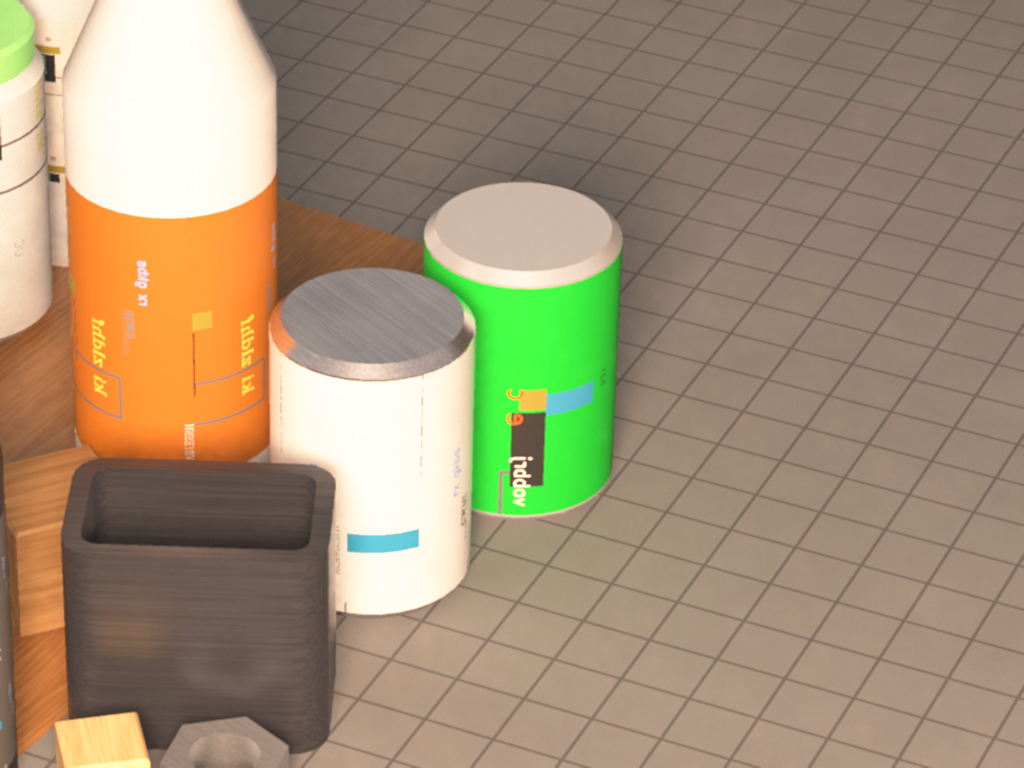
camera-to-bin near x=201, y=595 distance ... 5 feet.
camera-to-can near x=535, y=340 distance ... 5 feet.
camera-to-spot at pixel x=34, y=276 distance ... 5 feet.
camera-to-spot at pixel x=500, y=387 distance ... 5 feet.
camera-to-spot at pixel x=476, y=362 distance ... 5 feet.
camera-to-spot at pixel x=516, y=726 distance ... 5 feet.
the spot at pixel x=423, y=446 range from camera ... 5 feet.
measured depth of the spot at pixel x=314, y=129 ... 6 feet.
